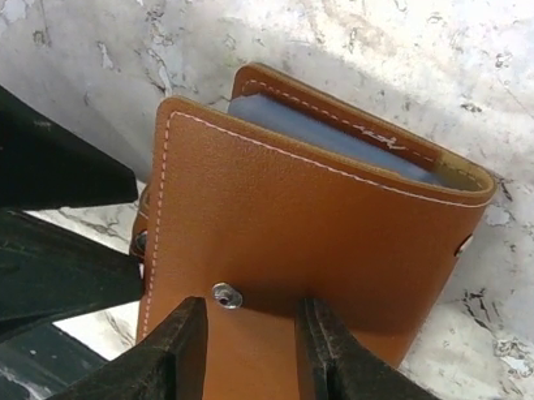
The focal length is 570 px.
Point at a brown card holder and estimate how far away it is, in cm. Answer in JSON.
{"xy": [276, 219], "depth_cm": 13.6}
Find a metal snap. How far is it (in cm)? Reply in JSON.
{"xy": [227, 297], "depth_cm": 15.4}
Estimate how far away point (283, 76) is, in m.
0.147
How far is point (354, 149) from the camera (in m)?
0.139
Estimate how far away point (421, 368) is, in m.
0.172
